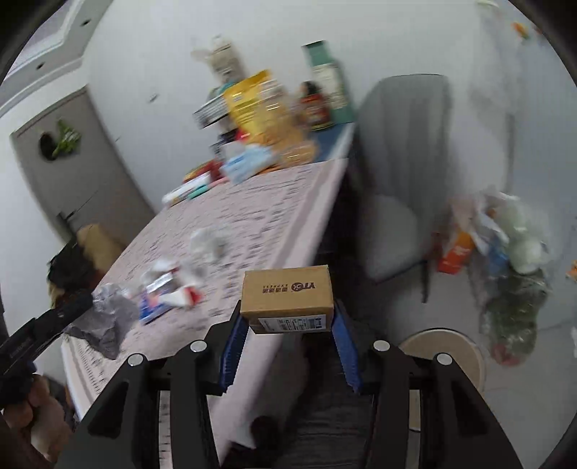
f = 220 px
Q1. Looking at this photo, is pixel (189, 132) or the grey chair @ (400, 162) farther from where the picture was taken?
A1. pixel (189, 132)

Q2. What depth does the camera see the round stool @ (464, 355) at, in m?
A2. approximately 0.344 metres

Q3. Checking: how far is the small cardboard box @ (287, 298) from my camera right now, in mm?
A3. approximately 102 millimetres

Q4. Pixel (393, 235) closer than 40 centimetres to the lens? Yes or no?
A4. no

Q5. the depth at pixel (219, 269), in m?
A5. approximately 0.319 metres

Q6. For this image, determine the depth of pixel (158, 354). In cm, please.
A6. approximately 23.0 centimetres

